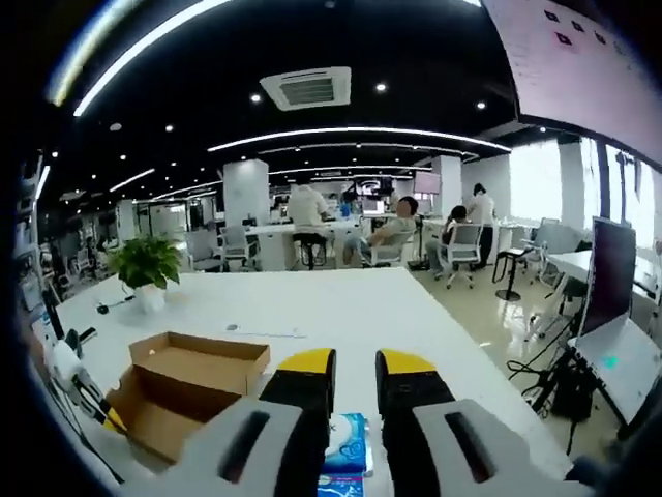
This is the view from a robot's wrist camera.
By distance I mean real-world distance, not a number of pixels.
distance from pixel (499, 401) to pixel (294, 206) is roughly 9.0 feet
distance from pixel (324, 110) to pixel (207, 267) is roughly 9.8 feet
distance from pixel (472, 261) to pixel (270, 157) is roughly 16.6 feet
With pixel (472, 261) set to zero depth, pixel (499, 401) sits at -7.6 feet.
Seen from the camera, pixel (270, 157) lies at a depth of 16.3 feet.
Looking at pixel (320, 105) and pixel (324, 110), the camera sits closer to pixel (320, 105).
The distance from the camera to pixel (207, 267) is 8.9 feet.
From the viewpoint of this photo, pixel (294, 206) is 8.8 feet away.
